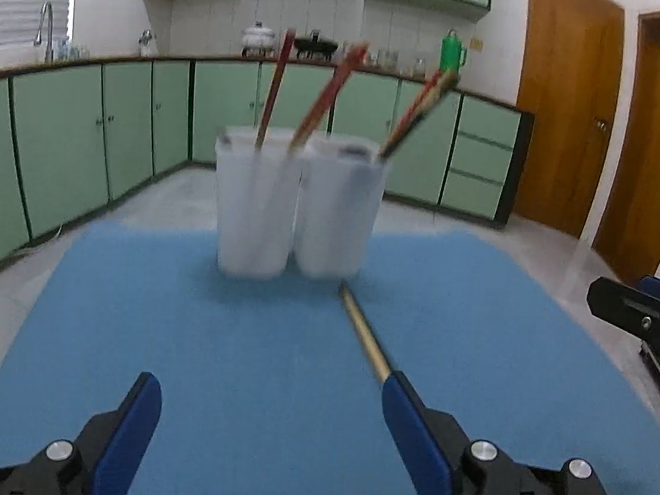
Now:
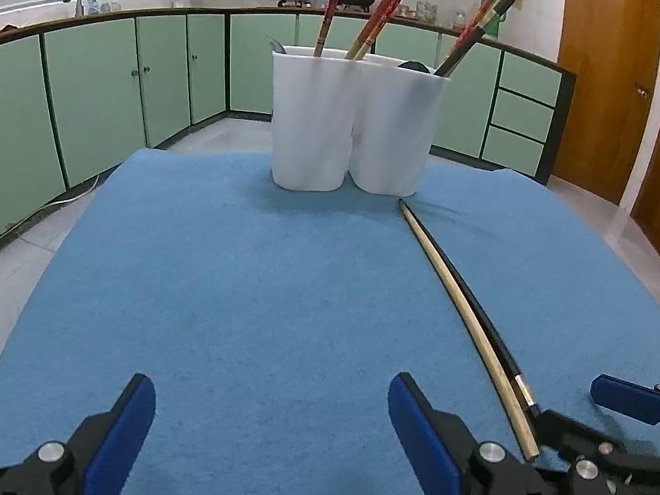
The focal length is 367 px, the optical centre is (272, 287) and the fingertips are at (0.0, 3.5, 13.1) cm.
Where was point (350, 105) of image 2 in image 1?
[291, 194]
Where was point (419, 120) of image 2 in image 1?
[360, 207]
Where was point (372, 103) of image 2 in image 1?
[313, 193]
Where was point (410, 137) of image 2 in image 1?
[351, 224]
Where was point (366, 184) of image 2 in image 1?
[309, 268]
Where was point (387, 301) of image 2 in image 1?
[320, 395]
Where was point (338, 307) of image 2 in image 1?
[274, 401]
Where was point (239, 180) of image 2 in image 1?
[186, 264]
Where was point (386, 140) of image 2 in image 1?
[327, 228]
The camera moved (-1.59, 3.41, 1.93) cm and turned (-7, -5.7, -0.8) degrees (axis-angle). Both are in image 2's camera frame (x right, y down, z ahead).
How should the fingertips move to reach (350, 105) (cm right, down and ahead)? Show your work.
Match in image 1: (291, 194)
Lens distortion: too large to triangulate
Depth: about 26.1 cm
Right of the camera: about 6.2 cm
Down from the camera: about -14.5 cm
Offset = (right, down, depth) - fingertips = (6.2, -14.5, 26.1) - (0.0, 3.5, 13.1) = (6.2, -18.0, 13.0) cm
Would the fingertips close on that exact spot? no
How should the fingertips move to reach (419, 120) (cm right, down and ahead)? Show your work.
Match in image 1: (360, 207)
Lens distortion: too large to triangulate
Depth: about 26.6 cm
Right of the camera: about 12.3 cm
Down from the camera: about -14.0 cm
Offset = (right, down, depth) - fingertips = (12.3, -14.0, 26.6) - (0.0, 3.5, 13.1) = (12.3, -17.5, 13.5) cm
Would the fingertips close on that exact spot? no
